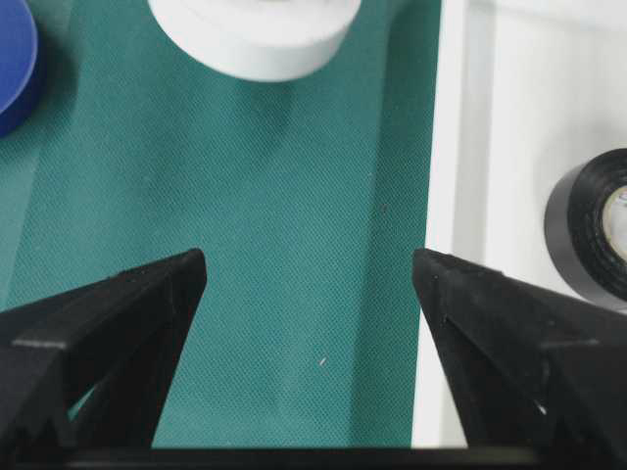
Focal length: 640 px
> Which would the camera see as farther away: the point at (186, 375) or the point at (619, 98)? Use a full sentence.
Of the pair the point at (186, 375) and the point at (619, 98), the one farther out is the point at (619, 98).
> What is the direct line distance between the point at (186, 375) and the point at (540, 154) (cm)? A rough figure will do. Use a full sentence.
A straight line from the point at (186, 375) to the point at (540, 154) would be 19 cm long.
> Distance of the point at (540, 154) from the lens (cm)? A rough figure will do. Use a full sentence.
The depth of the point at (540, 154) is 30 cm.
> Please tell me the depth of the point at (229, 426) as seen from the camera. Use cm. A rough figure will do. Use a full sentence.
Looking through the camera, the point at (229, 426) is about 25 cm away.
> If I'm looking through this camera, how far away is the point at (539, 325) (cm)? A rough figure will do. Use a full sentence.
From the viewpoint of this photo, the point at (539, 325) is 9 cm away.
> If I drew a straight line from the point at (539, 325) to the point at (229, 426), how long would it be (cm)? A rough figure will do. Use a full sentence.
Measured in 3D, the distance from the point at (539, 325) to the point at (229, 426) is 18 cm.
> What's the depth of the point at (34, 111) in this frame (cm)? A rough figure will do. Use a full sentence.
From the viewpoint of this photo, the point at (34, 111) is 26 cm away.
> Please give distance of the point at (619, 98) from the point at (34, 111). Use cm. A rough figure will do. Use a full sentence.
The point at (619, 98) and the point at (34, 111) are 27 cm apart.
